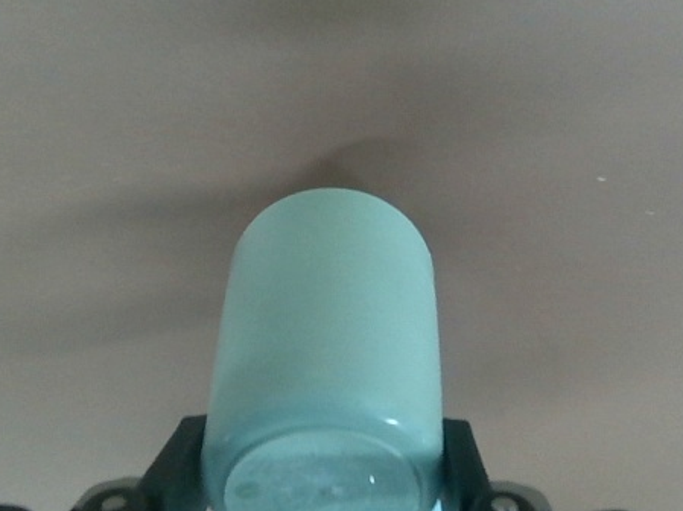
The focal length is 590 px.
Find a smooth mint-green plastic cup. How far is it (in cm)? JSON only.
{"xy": [323, 444], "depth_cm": 12.7}
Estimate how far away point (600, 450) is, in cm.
35.6
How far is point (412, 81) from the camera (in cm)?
24.6
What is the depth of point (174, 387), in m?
0.319
